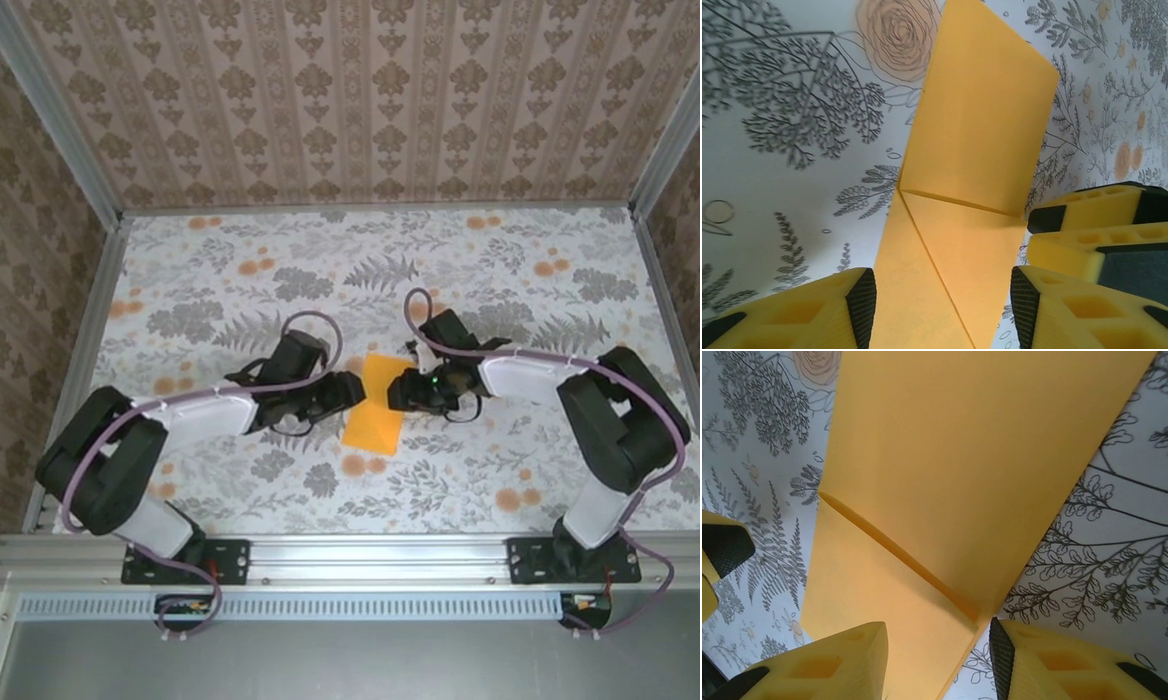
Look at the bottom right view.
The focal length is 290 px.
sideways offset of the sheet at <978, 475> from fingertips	1 centimeter to the right.
